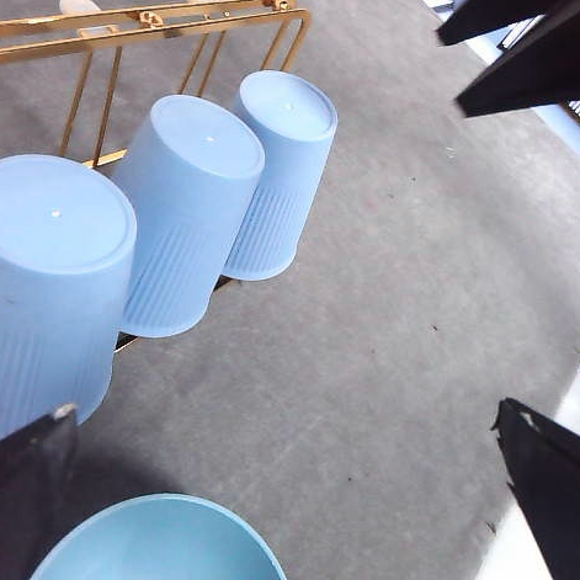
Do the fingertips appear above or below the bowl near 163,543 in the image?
In the image, the fingertips are above the bowl near 163,543.

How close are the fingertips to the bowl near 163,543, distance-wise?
The gap is 19.2 centimeters.

